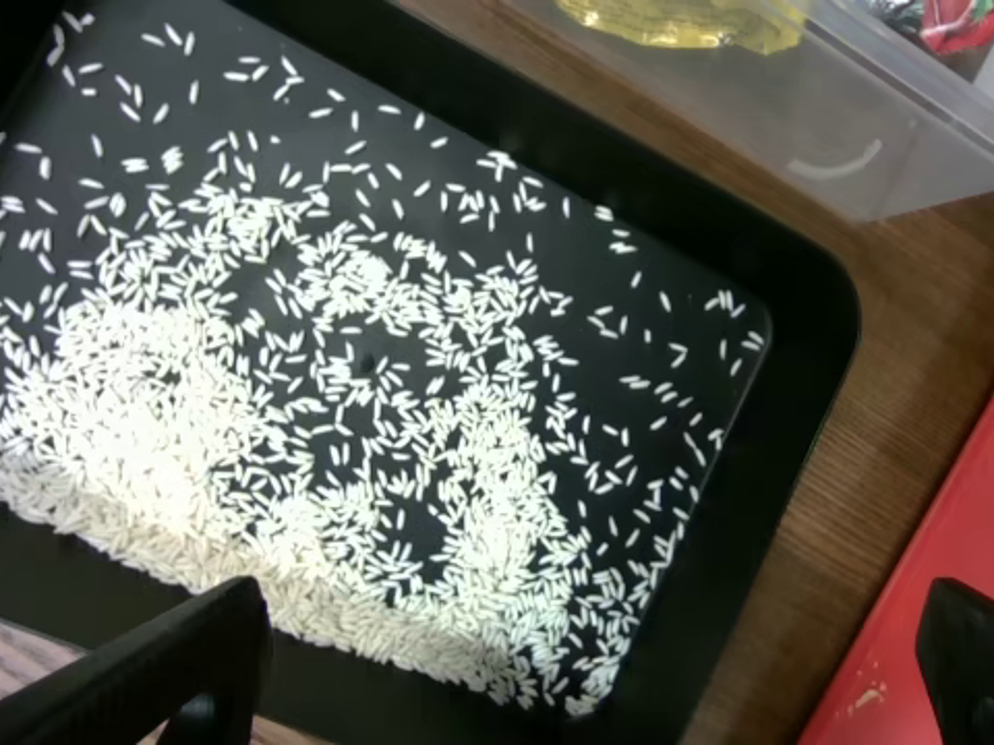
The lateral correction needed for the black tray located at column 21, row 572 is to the left.
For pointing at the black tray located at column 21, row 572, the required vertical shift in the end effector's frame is down.
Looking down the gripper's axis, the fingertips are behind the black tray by 2.7 inches.
